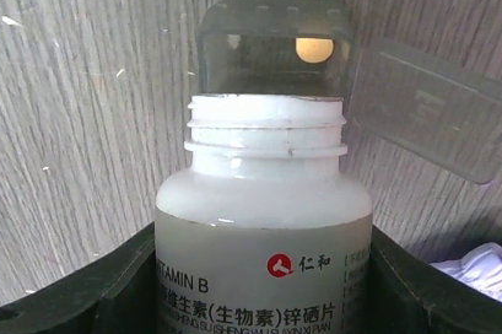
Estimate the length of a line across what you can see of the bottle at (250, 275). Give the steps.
Actual span ≈ 4.4 cm
Edges: (158, 275), (365, 275)
Span in pixels = 365 − 158 = 207 px
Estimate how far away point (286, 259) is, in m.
0.09
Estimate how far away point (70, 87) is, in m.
0.15
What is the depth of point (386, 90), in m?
0.15
